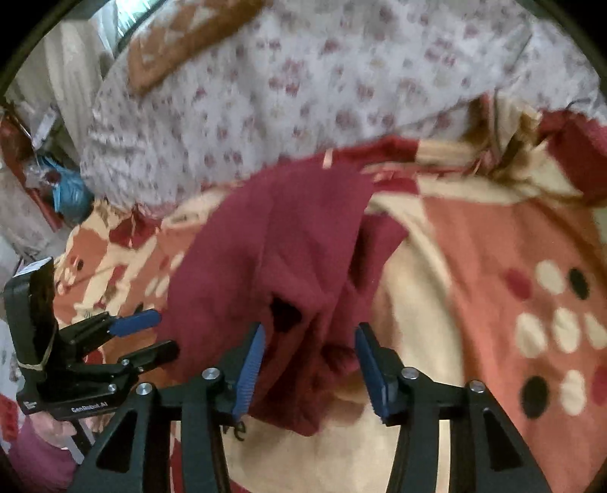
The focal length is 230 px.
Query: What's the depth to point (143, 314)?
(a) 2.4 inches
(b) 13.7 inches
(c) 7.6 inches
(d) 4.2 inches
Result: (c) 7.6 inches
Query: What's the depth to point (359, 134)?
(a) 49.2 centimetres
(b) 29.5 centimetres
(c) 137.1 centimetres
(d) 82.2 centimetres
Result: (b) 29.5 centimetres
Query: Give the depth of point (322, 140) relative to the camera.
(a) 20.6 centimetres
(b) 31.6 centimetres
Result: (b) 31.6 centimetres
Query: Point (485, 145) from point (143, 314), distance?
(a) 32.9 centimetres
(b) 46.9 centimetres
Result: (b) 46.9 centimetres
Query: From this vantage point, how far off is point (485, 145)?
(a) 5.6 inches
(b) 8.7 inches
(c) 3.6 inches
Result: (b) 8.7 inches
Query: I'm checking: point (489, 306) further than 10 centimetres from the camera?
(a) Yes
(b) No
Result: (a) Yes
